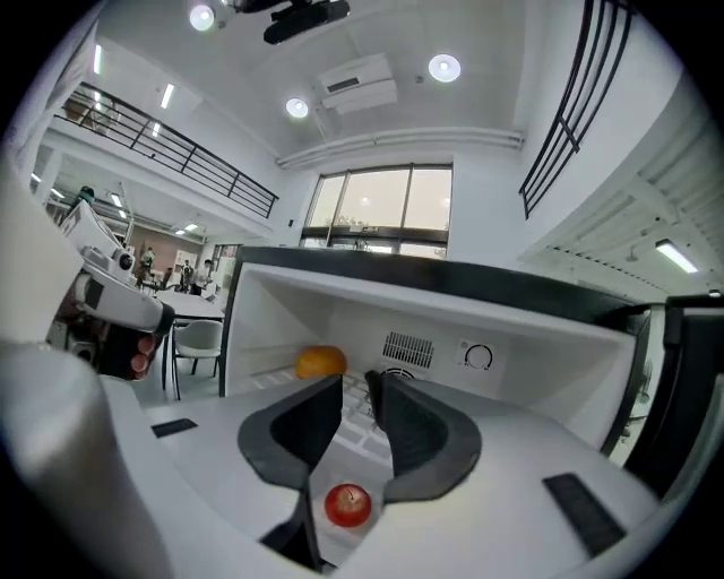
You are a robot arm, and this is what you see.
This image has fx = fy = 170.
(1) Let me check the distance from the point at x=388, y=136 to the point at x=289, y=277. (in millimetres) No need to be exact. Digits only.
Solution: 4320
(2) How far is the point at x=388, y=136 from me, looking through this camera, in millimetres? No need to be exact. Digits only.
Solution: 2918
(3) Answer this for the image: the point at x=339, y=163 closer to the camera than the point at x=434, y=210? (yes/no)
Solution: no
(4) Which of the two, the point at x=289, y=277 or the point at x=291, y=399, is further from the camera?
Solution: point at x=289, y=277
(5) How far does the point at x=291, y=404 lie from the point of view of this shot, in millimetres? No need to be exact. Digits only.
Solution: 66
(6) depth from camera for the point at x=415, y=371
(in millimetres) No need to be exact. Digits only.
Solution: 277
